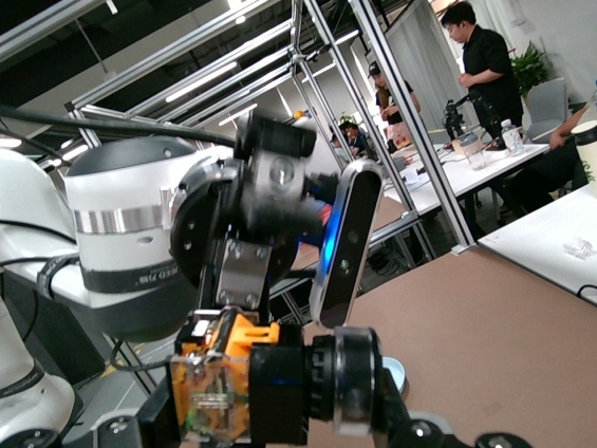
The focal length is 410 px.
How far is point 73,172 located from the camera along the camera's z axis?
0.928 ft

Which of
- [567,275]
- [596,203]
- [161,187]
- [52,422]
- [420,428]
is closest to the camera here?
[420,428]

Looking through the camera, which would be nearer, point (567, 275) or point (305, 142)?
point (305, 142)

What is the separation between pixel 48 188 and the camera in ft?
1.545

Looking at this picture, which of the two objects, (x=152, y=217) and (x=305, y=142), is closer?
(x=305, y=142)

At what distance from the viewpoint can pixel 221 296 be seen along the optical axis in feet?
0.646

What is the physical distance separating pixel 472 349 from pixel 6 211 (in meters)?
0.840

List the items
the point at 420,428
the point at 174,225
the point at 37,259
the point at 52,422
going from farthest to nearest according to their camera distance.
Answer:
the point at 52,422 → the point at 37,259 → the point at 174,225 → the point at 420,428

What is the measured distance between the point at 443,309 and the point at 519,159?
1446 millimetres

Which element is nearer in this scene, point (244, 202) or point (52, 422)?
point (244, 202)

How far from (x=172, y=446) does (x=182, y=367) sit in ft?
0.105

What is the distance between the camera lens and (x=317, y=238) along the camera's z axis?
19.7 centimetres

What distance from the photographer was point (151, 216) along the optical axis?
27.6cm

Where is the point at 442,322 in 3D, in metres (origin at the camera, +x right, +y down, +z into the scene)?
(0.358, 0.246, 0.997)

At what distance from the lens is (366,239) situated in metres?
0.197

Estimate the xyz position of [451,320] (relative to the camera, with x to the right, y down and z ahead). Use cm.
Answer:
(37.6, 23.7, 98.1)

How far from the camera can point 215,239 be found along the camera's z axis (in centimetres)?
20.8

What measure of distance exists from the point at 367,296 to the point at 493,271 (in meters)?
0.415

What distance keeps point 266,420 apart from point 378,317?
1109 millimetres

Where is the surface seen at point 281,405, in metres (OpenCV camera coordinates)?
(-0.005, 0.055, 0.123)

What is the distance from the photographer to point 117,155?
27.9 cm

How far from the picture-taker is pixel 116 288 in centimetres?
28.4
